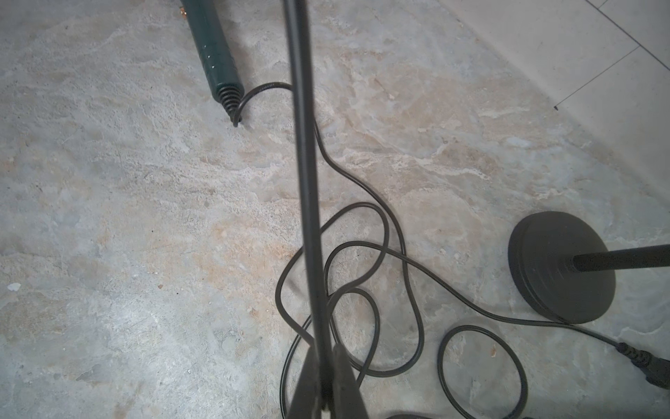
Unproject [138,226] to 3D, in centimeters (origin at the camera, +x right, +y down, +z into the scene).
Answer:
(-18.0, 0.4, 22.7)

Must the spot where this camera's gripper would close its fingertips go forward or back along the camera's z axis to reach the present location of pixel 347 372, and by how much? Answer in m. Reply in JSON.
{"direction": "back", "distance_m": 0.018}

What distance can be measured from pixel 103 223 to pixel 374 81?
331mm

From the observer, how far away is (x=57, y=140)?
238mm

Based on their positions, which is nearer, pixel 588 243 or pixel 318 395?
pixel 318 395

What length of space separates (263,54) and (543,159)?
0.377 m

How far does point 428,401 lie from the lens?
0.722 feet

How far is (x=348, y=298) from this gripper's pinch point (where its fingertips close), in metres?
0.142

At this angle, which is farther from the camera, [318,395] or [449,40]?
[449,40]

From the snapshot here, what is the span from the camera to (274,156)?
10.23 inches

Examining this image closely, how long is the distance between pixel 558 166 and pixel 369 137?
250mm

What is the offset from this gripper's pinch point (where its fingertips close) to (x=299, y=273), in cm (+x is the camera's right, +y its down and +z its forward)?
(-2.5, -0.2, 13.9)

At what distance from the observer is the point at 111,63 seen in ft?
0.870

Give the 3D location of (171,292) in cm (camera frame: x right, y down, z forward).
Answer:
(-14.1, 6.0, 21.7)

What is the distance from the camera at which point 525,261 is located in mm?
250

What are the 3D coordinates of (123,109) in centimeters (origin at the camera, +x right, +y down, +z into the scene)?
(-21.7, -11.4, 25.4)

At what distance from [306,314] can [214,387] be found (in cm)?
9.6

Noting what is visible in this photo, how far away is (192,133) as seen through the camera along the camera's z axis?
0.256m

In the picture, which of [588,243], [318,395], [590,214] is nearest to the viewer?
[318,395]

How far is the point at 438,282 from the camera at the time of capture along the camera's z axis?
23.9 cm

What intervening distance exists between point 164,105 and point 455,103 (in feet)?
1.155

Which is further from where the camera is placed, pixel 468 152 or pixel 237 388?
pixel 468 152

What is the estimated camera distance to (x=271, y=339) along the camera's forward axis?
8.55 inches

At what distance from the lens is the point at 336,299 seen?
0.757ft

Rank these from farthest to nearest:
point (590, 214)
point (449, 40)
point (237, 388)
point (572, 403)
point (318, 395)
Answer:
point (449, 40)
point (590, 214)
point (572, 403)
point (237, 388)
point (318, 395)

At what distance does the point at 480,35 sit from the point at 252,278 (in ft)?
1.438

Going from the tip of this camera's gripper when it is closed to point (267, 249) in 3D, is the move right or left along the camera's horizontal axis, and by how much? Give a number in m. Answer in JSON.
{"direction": "left", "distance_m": 0.058}
